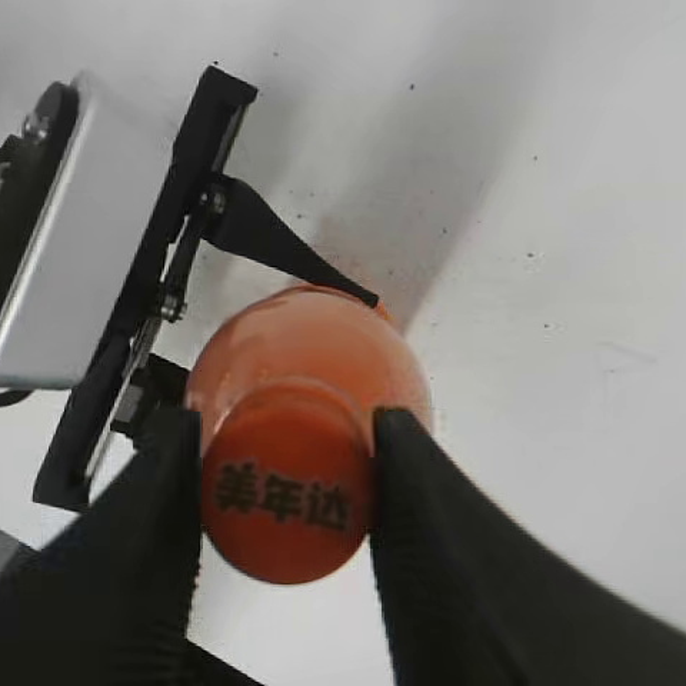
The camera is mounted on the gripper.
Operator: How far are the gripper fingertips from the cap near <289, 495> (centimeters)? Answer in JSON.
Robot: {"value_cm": 0.9}
